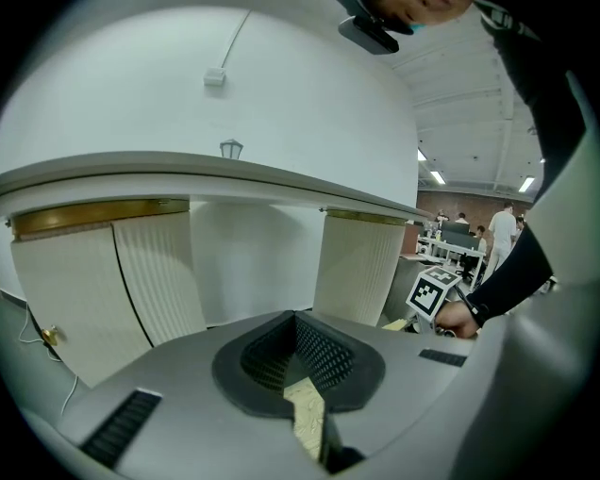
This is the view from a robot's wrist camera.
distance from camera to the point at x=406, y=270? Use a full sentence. From where the picture was taken, the point at x=406, y=270 is about 115.9 centimetres away.
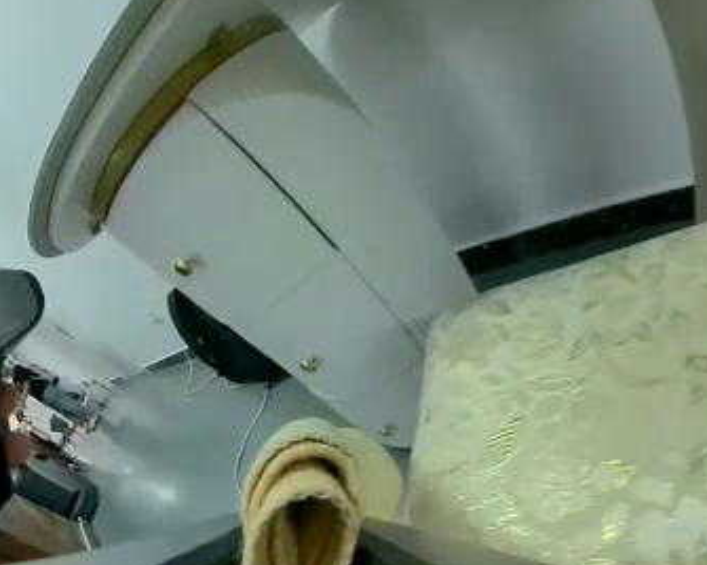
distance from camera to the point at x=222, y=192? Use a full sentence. From where the picture was taken, the point at x=222, y=192 is about 31.5 centimetres away.
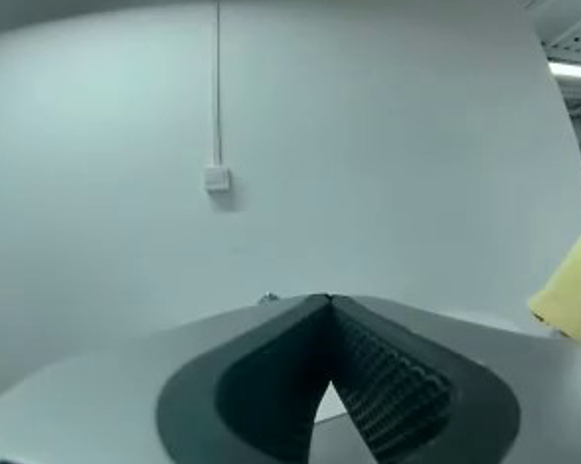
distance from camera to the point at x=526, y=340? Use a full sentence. From where the picture was taken, the point at x=526, y=340 is about 7.0 centimetres away.
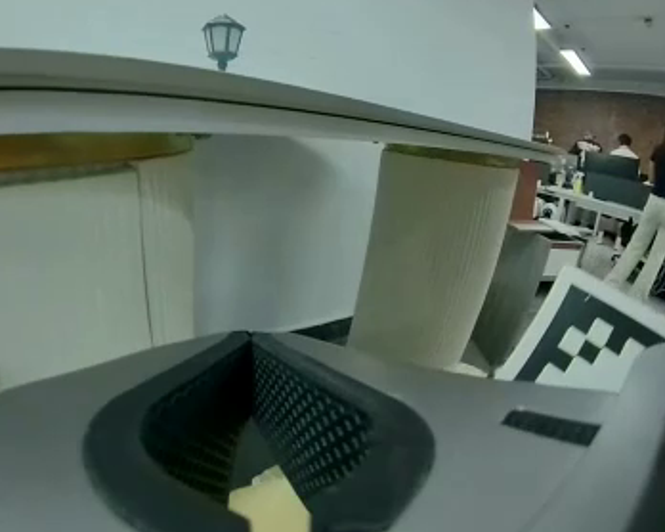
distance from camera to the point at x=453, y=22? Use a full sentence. From where the picture was taken, the point at x=453, y=22 is about 84.6 centimetres away.
